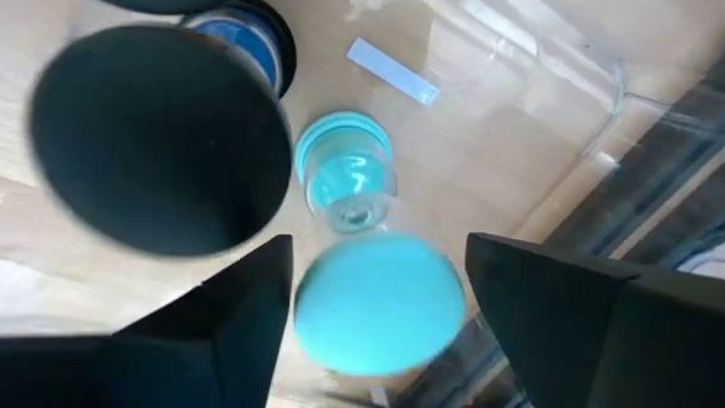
Compared with the teal-green disc, is the black cap seen at (156, 137) on the right or the left in the picture? left
Horizontally in the image, is the black cap seen at (156, 137) on the left or the right of the white rectangle? left
Which is true of the white rectangle compared with the black cap seen at (156, 137): it is farther from the camera, or it is closer to the camera? farther
When the teal-green disc is the comparison point, does the white rectangle sit closer to the camera or farther from it? farther
which way does the teal-green disc move in the image to get to the black cap seen at (156, 137), up or down? up
